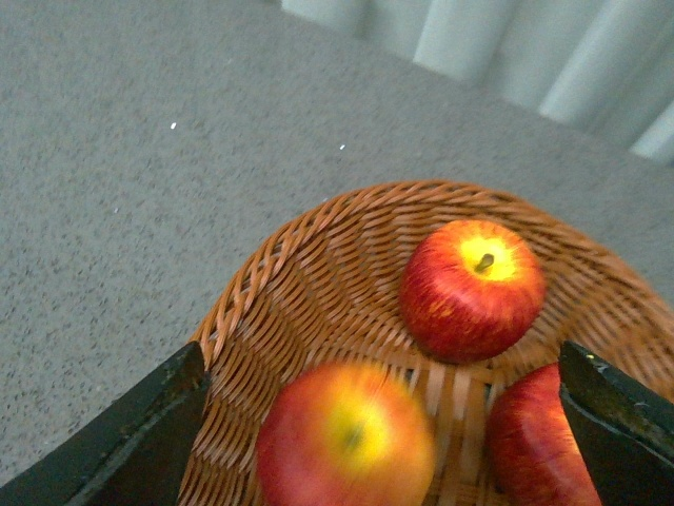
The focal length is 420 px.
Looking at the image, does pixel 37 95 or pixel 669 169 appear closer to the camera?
pixel 37 95

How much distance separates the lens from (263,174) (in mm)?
325

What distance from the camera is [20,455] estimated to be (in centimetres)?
20.1

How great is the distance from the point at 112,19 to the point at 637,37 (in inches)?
19.63

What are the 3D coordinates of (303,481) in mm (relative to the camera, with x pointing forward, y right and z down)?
(143, -11, 76)

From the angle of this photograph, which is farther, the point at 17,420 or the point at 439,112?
the point at 439,112

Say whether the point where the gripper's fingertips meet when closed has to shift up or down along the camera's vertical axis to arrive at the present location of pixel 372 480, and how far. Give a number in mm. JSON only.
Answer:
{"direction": "down", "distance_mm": 55}

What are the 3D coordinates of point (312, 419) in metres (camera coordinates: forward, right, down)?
(0.156, -0.009, 0.059)

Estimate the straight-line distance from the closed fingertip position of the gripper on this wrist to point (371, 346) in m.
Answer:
0.14

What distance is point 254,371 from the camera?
0.663 ft

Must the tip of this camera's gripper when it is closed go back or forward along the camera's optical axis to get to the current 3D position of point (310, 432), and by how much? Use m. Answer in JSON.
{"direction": "forward", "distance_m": 0.051}

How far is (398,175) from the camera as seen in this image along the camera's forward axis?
0.34m

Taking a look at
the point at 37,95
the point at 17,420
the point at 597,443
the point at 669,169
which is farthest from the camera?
the point at 669,169

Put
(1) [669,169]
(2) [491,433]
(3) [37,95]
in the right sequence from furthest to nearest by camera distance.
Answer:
(1) [669,169]
(3) [37,95]
(2) [491,433]

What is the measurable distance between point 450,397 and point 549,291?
0.291 ft

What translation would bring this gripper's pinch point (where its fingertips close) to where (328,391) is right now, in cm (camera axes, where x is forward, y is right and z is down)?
(6.3, -1.2, 3.0)

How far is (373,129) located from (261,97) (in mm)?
106

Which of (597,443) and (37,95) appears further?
(37,95)

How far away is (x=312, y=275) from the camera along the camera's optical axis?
0.751 ft

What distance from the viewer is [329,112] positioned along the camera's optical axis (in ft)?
1.25

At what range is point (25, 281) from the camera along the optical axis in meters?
0.25

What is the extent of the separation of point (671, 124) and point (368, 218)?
0.34 metres

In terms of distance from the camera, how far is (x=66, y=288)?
0.25m

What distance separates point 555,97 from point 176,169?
36.7 cm

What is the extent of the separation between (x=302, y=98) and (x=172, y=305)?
23.2 cm

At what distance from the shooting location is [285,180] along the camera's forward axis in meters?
0.32

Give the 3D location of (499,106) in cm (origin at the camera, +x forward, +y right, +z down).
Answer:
(42.8, 16.7, -15.6)
